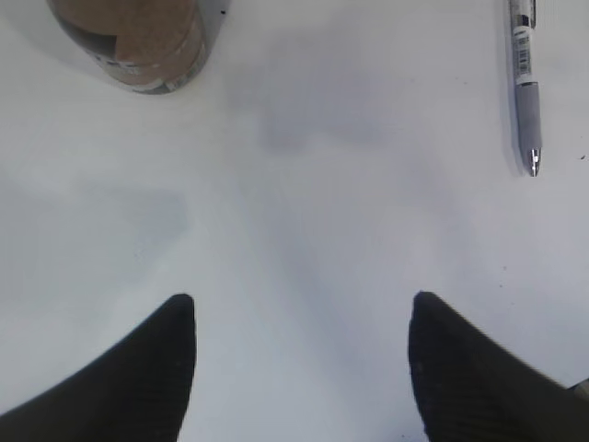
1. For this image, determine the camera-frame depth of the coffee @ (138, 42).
approx. 181 millimetres
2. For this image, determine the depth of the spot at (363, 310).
approx. 271 millimetres
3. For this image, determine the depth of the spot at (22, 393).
approx. 253 millimetres
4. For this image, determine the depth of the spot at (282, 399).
approx. 267 millimetres
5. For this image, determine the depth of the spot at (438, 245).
approx. 275 millimetres
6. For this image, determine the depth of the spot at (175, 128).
approx. 259 millimetres
